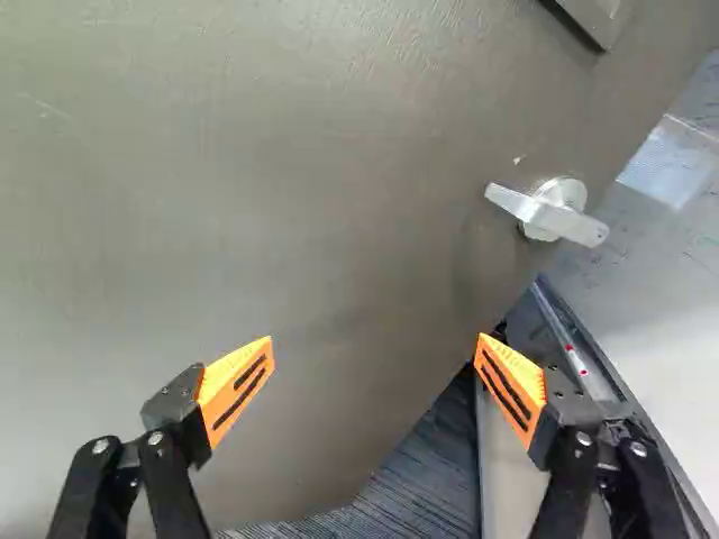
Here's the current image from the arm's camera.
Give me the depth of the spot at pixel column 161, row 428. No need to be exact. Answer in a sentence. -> Seen from the camera, the spot at pixel column 161, row 428 lies at a depth of 102 mm.
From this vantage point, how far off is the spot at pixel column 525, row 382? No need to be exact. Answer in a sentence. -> In this image, the depth of the spot at pixel column 525, row 382 is roughly 131 mm.
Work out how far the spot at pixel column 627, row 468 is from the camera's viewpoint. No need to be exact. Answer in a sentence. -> The camera is separated from the spot at pixel column 627, row 468 by 96 mm.
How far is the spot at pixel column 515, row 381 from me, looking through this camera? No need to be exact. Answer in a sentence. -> From the viewpoint of this photo, the spot at pixel column 515, row 381 is 136 mm away.
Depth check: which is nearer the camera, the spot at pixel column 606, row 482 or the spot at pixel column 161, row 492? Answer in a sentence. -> Looking at the spot at pixel column 606, row 482 and the spot at pixel column 161, row 492, the camera sits closer to the spot at pixel column 161, row 492.
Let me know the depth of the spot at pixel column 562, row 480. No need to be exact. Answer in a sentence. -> By my estimate, the spot at pixel column 562, row 480 is 91 mm from the camera.
